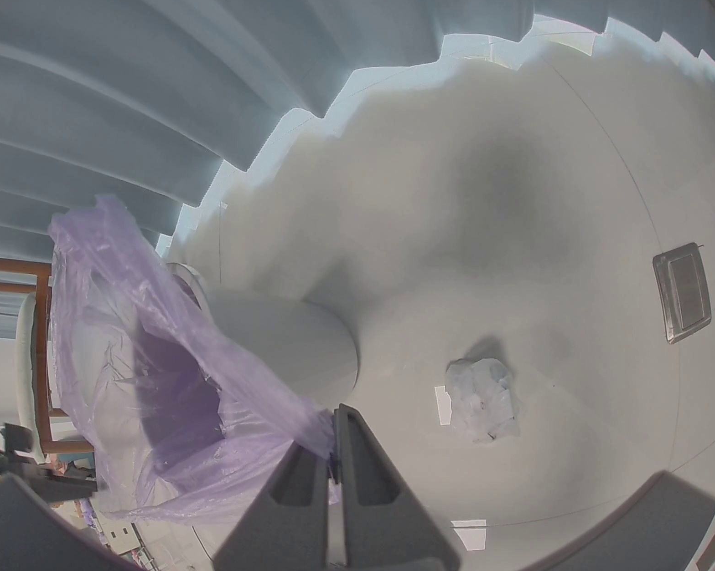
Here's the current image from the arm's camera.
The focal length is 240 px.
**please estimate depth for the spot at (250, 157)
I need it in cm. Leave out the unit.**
46.1

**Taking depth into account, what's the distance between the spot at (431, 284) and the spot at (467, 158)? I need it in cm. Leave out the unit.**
19.2

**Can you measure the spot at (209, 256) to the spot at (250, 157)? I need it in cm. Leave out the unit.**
26.8

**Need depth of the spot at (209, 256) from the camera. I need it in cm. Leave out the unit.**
53.7

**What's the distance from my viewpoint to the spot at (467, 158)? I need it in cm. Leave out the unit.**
30.3

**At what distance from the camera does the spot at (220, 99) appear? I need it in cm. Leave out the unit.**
33.2

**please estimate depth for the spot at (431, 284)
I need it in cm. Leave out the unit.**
31.1

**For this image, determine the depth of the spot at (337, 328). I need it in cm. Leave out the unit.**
32.2

